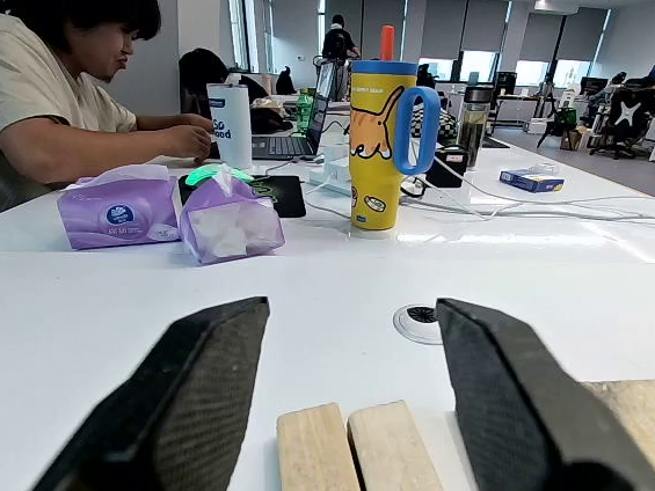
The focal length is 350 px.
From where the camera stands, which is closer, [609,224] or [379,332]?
[379,332]

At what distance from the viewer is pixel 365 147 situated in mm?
471

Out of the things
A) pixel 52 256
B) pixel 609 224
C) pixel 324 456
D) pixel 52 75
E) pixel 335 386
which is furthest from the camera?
pixel 52 75

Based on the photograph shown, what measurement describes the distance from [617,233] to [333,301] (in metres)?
0.47

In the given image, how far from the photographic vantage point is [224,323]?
2.89 inches

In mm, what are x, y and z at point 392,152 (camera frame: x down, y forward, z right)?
(-120, 466, 85)

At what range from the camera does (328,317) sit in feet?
1.00

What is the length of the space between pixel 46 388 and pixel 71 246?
243 millimetres

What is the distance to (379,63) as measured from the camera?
43.0 centimetres

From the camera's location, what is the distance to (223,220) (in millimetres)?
384

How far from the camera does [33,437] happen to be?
19.5 centimetres

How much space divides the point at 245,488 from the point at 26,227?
500 millimetres

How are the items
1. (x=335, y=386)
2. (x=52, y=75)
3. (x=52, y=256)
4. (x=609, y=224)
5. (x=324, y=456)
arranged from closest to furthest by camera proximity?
(x=324, y=456)
(x=335, y=386)
(x=52, y=256)
(x=609, y=224)
(x=52, y=75)

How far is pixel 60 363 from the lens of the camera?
0.823 ft

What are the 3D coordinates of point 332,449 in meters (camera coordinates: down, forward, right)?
(0.103, 0.167, 0.002)

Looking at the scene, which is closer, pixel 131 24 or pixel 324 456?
pixel 324 456

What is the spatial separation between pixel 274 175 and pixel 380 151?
387 mm

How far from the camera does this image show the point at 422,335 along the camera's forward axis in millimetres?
280

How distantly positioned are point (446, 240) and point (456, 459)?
0.34m

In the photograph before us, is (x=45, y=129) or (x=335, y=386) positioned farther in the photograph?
(x=45, y=129)

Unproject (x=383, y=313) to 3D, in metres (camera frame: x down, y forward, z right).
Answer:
(0.062, 0.312, 0.051)

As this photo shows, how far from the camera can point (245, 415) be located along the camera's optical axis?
80 mm

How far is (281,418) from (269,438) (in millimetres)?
19
